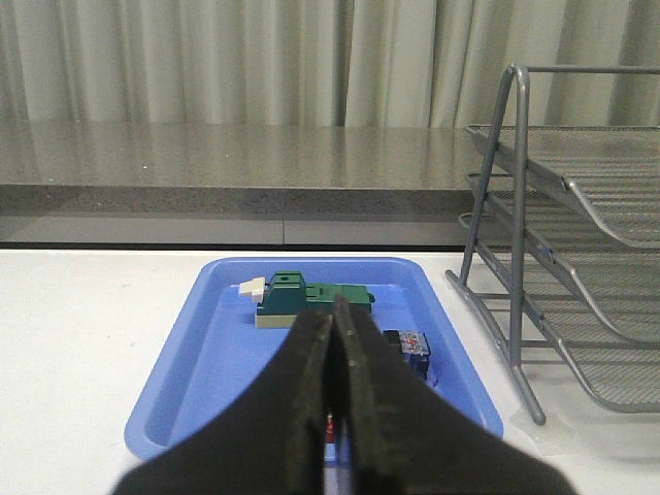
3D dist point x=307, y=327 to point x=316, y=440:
3.2cm
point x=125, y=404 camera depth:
41.4cm
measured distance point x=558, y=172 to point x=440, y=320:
18.5cm
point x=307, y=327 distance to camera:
11.0cm
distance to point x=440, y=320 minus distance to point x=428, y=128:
-80.3cm
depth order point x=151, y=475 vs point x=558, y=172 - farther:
point x=558, y=172
